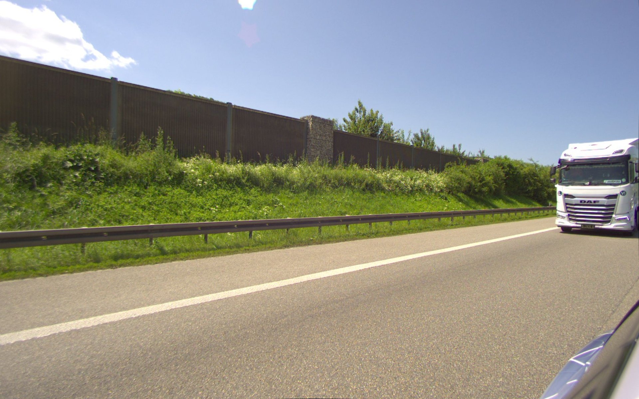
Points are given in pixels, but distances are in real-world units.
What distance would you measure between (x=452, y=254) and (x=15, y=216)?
11.3 metres

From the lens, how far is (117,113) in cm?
1322

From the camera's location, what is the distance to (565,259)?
7.81 m

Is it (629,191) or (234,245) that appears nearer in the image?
(234,245)

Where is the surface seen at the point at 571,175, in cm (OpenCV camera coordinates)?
(1175, -91, 1516)

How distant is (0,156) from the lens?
9.67m

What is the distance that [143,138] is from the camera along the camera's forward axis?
45.3 feet

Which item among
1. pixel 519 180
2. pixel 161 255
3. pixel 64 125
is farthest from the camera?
pixel 519 180

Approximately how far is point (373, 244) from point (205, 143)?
981 centimetres

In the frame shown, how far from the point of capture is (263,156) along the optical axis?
17.8 m

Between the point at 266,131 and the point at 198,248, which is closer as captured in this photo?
the point at 198,248

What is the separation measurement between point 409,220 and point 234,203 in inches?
300

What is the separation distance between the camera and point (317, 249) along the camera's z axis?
29.3 feet

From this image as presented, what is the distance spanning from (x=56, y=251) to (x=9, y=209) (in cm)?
362

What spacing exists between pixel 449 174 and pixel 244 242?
20.4m

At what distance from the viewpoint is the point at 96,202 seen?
10058mm

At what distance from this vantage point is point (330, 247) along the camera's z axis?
368 inches

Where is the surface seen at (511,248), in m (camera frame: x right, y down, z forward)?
(5.61, 1.46, 9.47)

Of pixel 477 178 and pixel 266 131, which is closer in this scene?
pixel 266 131

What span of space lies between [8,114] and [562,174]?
69.8 ft

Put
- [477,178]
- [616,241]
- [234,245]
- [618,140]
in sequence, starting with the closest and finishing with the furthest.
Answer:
[234,245] → [616,241] → [618,140] → [477,178]

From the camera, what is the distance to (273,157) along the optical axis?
18.2m

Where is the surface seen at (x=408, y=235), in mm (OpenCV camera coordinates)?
(3465, 1429, 12240)
